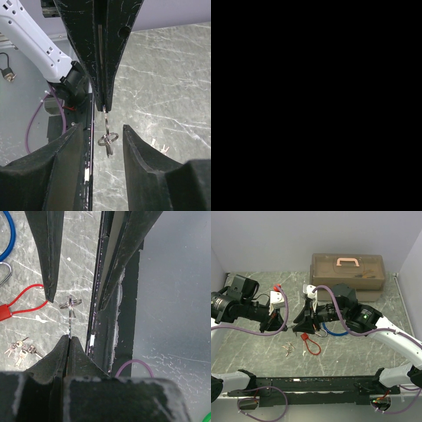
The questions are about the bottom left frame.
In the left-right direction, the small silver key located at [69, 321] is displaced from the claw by 2.1 centimeters to the left.
